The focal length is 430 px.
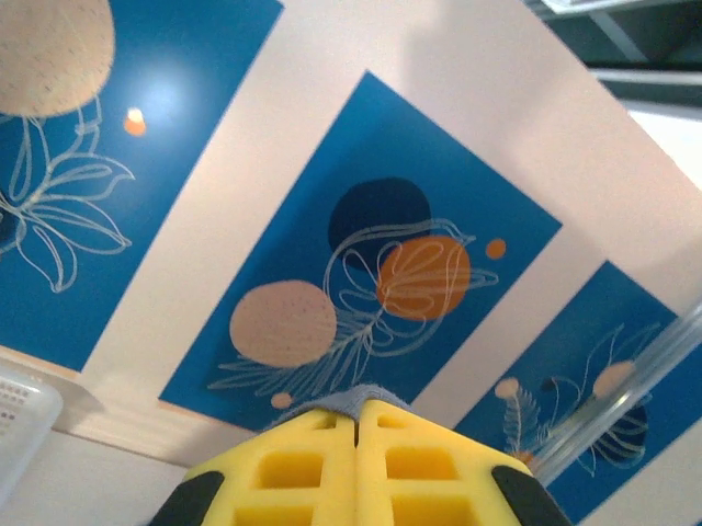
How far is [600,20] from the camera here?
351.8 centimetres

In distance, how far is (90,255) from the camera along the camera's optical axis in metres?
0.596

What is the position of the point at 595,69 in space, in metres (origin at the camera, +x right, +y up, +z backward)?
(1.855, 1.470, -3.252)

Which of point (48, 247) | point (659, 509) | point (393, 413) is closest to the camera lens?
point (393, 413)

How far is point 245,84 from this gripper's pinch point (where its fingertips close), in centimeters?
53.1

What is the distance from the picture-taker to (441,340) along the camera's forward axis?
0.770m

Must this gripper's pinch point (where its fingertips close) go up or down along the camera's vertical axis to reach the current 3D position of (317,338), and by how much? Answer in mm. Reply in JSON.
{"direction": "down", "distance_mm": 91}

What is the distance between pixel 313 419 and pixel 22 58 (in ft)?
1.989

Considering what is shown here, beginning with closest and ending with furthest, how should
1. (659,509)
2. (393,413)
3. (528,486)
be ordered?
(528,486)
(393,413)
(659,509)

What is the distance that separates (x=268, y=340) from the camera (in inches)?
27.81

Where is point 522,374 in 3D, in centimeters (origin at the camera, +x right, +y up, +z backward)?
(33.6, -22.0, -84.3)

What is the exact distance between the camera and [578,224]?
0.715m

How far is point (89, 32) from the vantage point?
48.6 cm

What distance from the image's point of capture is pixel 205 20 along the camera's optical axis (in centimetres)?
50.0

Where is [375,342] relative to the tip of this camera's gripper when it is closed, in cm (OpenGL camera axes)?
(4.0, -10.4, -65.3)

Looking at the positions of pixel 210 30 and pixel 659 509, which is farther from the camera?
pixel 659 509

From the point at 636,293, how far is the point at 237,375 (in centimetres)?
74.6

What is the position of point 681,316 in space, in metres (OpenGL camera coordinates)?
(0.659, -0.107, -0.852)

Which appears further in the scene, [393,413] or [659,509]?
[659,509]

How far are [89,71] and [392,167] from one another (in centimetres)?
39.4

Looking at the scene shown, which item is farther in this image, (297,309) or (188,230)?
(297,309)

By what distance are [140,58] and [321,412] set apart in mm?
558

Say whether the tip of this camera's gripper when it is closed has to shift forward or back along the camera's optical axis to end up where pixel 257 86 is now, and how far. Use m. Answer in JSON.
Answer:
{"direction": "forward", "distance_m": 0.447}

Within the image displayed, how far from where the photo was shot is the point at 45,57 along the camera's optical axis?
48.9 cm

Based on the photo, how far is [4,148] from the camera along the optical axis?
0.523m

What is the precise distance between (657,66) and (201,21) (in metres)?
3.251

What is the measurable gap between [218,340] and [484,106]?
533 millimetres
